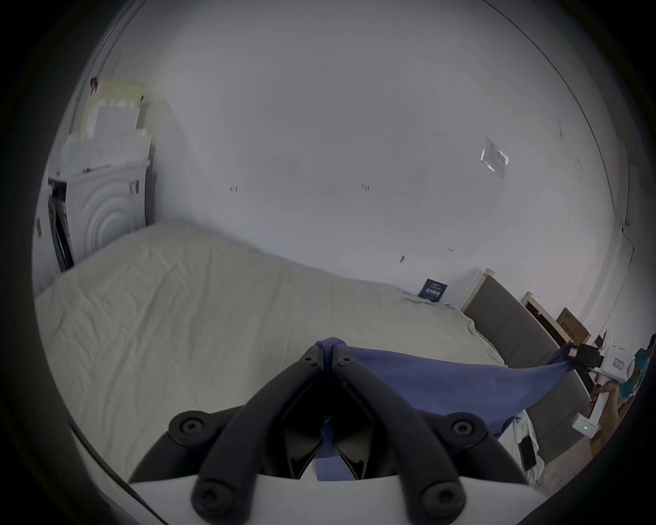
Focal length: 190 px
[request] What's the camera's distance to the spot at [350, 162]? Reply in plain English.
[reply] The spot at [350, 162] sits about 83.4 centimetres away.
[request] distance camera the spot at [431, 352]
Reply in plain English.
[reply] The depth is 65.7 centimetres.
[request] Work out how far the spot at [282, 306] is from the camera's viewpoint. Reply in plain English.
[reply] Estimated at 66.7 centimetres.
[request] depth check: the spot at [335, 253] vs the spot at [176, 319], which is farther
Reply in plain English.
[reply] The more distant is the spot at [335, 253].
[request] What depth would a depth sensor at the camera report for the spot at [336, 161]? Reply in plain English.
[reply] 83.3 centimetres, roughly.
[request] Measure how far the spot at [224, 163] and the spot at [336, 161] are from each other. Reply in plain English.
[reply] About 58.0 centimetres, straight-line.
